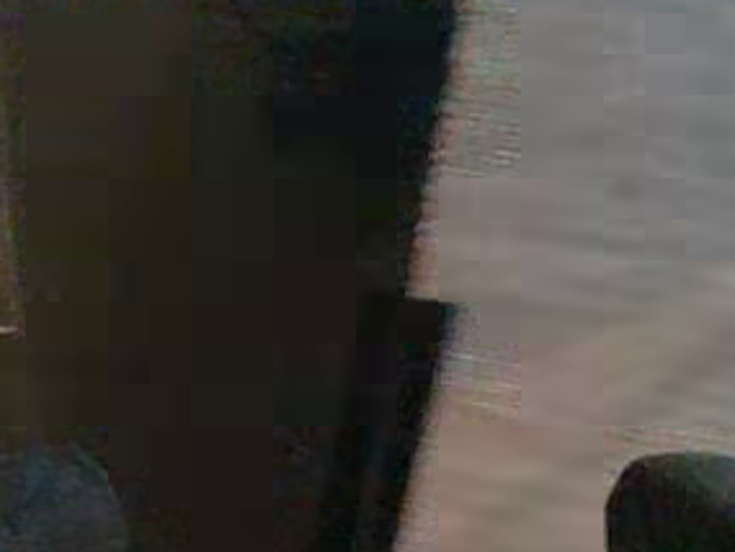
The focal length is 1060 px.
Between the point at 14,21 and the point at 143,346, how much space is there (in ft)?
0.214

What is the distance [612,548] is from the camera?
0.106 metres

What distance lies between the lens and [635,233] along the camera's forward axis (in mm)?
191

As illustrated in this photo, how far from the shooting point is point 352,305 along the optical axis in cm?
20.0

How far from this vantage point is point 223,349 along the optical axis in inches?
8.12

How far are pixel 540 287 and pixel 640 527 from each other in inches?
3.84

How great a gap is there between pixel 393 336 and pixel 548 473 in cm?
4.2

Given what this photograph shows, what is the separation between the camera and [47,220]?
199 mm

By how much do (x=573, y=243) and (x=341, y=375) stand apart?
51mm

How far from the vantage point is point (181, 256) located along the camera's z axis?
0.656ft

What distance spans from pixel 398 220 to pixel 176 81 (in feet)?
0.154

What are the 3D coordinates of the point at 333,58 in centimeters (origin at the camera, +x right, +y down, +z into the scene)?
(-0.6, -3.7, 18.6)

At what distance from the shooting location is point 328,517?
0.712ft

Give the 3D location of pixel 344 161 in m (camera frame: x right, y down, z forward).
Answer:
(-0.004, -0.020, 0.191)

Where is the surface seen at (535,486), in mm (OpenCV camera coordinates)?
(33, 42, 208)

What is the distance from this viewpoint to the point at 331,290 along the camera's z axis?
0.200m

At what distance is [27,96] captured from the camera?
19.2 centimetres

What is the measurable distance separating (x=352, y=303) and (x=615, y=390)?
0.052 m
